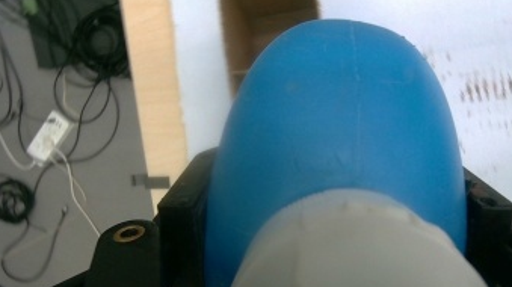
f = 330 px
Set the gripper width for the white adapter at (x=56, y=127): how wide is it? 10 centimetres
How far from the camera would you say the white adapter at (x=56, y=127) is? 129 centimetres
